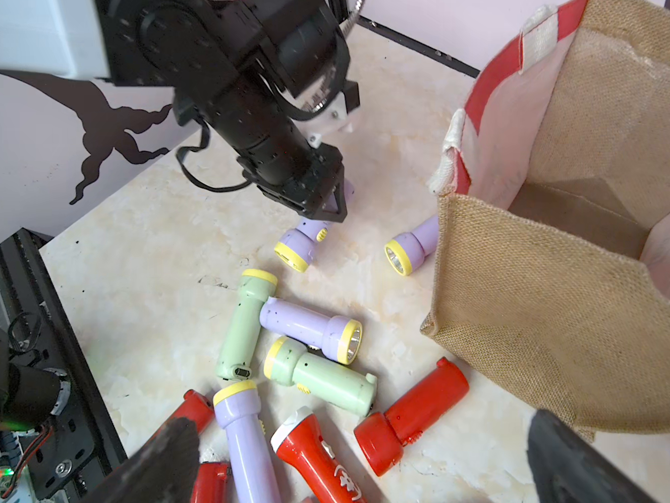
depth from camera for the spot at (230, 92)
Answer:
It's roughly 257 millimetres from the lens.
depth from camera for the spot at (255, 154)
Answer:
It's roughly 303 millimetres from the lens.
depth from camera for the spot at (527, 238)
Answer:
It's roughly 185 millimetres from the lens.
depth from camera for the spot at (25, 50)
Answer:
It's roughly 195 millimetres from the lens.
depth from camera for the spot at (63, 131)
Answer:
It's roughly 579 millimetres from the lens.
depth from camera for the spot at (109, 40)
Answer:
It's roughly 205 millimetres from the lens.
